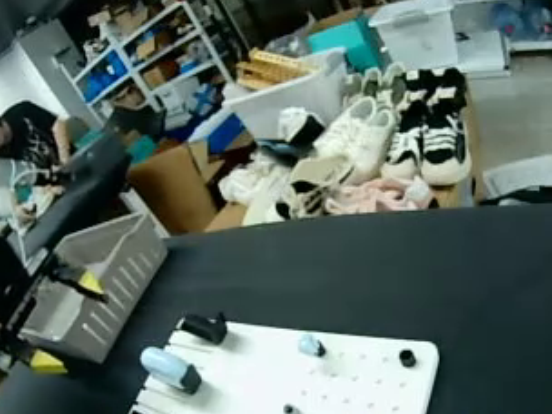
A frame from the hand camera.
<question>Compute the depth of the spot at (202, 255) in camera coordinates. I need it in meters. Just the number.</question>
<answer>0.553</answer>
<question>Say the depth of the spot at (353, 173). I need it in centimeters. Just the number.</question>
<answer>91.3</answer>
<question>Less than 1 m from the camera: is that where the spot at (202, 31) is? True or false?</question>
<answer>false</answer>
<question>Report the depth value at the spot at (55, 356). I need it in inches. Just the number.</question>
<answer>21.9</answer>
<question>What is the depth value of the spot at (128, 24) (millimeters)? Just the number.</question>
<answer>3583</answer>
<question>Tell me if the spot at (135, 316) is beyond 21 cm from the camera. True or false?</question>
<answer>true</answer>
